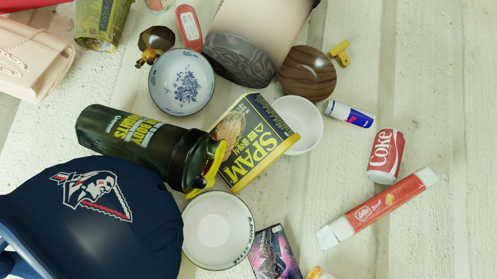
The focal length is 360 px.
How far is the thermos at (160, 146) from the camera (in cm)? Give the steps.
Opposite edges: (79, 114), (217, 173)
Actual size across the view ≈ 22.5 cm
Apparent size = sqrt((217 - 79)^2 + (173 - 114)^2) = 150 px
Depth = focal length * actual size / apparent size = 360 * 22.5 / 150 = 54.0 cm
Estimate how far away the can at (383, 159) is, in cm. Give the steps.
Opposite edges: (392, 128), (379, 184)
Actual size across the view ≈ 10.6 cm
Apparent size = sqrt((392 - 379)^2 + (184 - 128)^2) = 57 px
Depth = focal length * actual size / apparent size = 360 * 10.6 / 57 = 66.9 cm
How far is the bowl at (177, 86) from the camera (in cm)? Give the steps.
Opposite edges: (181, 48), (181, 116)
Actual size across the view ≈ 11.8 cm
Apparent size = 116 - 48 = 68 px
Depth = focal length * actual size / apparent size = 360 * 11.8 / 68 = 62.5 cm
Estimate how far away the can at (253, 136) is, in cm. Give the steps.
Opposite edges: (218, 173), (280, 117)
Actual size across the view ≈ 13.4 cm
Apparent size = sqrt((280 - 218)^2 + (173 - 117)^2) = 84 px
Depth = focal length * actual size / apparent size = 360 * 13.4 / 84 = 57.4 cm
